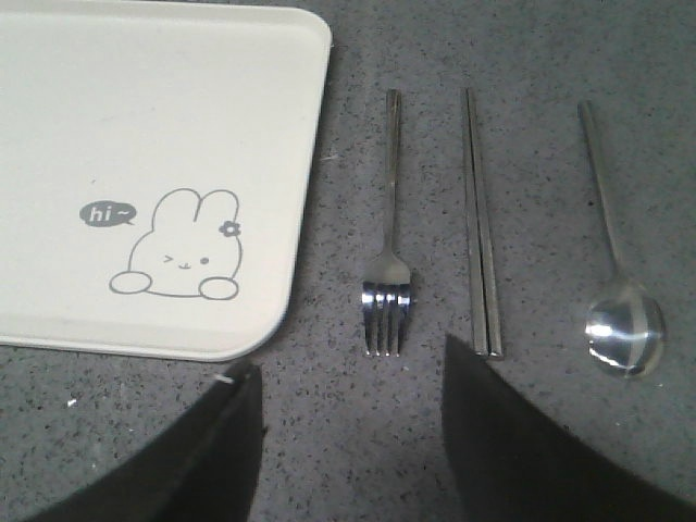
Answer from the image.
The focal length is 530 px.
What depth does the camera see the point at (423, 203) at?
It's roughly 12.1 inches from the lens.
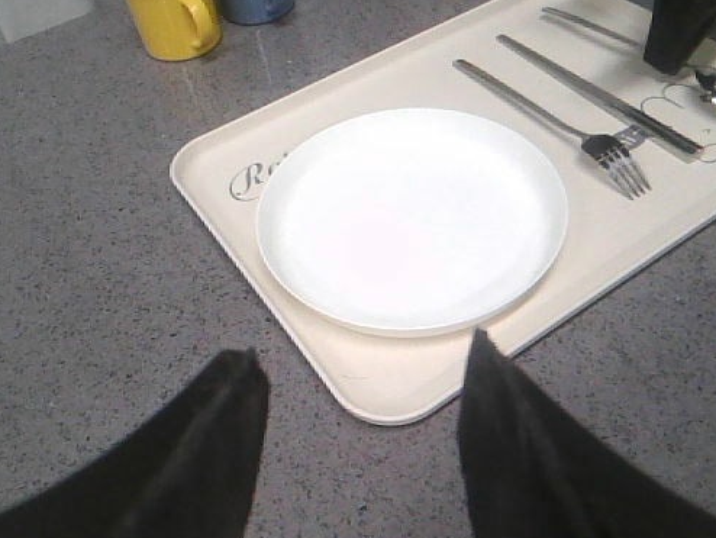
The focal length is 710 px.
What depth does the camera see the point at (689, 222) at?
It's roughly 16.3 inches from the lens.
